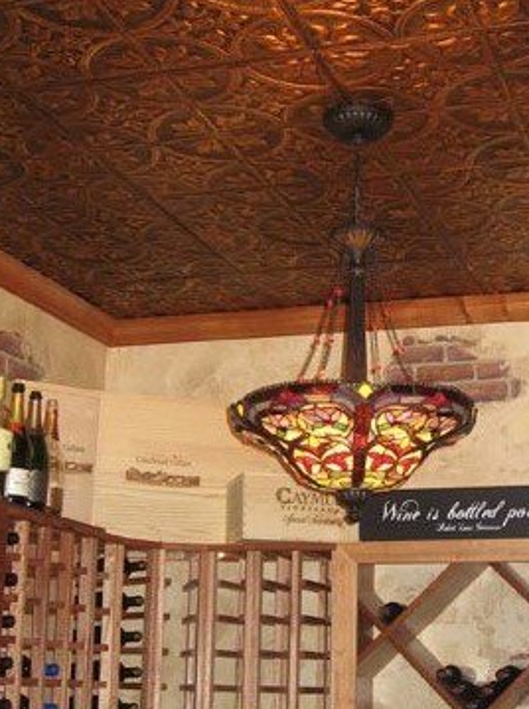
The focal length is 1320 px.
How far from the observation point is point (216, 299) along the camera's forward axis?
5.14m

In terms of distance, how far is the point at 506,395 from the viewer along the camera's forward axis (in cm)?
491

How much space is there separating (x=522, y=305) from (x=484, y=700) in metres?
1.45

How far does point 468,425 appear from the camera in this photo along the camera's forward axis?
10.4 feet

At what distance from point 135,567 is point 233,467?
51cm

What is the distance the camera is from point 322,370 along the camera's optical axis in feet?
15.9

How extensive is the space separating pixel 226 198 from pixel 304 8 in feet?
3.88

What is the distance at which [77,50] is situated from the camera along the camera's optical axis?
3.15 m

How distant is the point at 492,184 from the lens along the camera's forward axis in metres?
3.86

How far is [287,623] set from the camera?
470 centimetres

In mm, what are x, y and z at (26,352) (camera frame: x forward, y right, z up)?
(4868, -866, 6)

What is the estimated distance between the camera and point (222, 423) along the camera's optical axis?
16.2 ft

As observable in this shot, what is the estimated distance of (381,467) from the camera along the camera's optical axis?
126 inches

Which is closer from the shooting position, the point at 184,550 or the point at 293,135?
the point at 293,135

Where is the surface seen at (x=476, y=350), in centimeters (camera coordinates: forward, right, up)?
(500, 81, 2)

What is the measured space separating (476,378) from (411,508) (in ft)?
1.85

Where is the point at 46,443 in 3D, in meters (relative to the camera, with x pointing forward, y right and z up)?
(4.59, -0.75, -0.31)

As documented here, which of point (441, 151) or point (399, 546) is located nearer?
point (441, 151)

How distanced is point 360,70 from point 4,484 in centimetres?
176

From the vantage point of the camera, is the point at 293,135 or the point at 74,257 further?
the point at 74,257

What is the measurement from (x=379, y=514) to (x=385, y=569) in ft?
0.77
